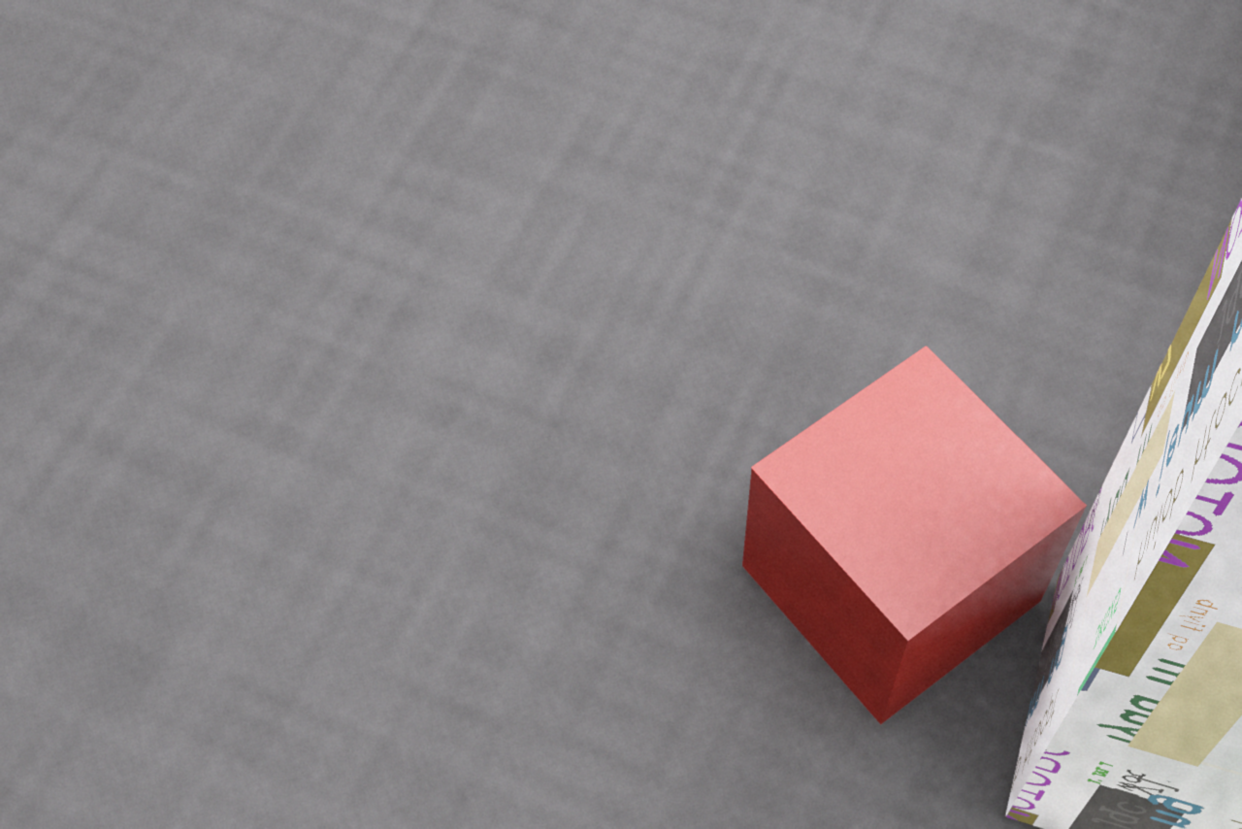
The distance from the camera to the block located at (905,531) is 276 millimetres.
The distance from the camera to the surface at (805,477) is 281 millimetres.
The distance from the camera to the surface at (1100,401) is 332 millimetres.
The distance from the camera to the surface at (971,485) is 280 millimetres.
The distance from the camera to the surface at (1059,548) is 288 millimetres.
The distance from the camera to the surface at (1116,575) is 233 millimetres.
